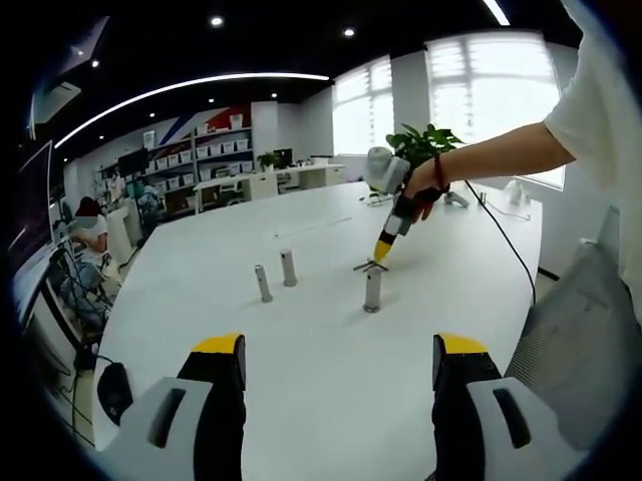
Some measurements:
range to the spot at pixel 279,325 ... 0.276 m
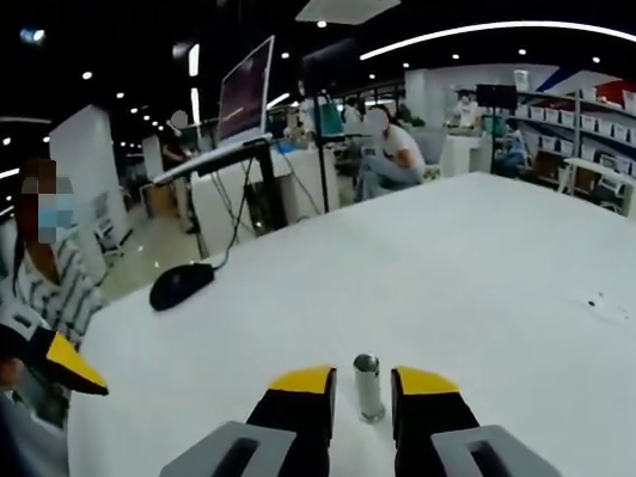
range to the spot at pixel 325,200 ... 1.928 m
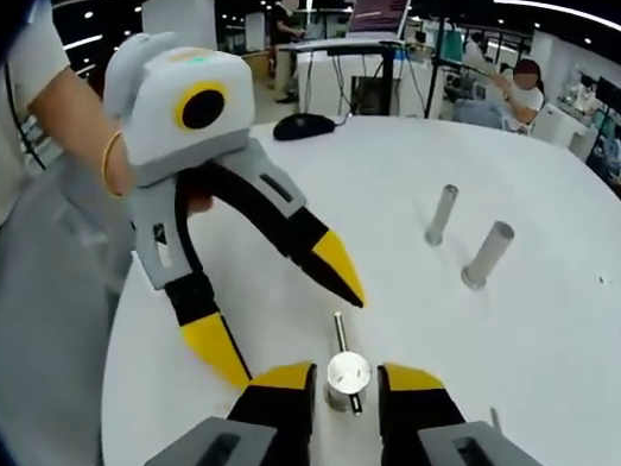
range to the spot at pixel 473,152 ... 0.383 m
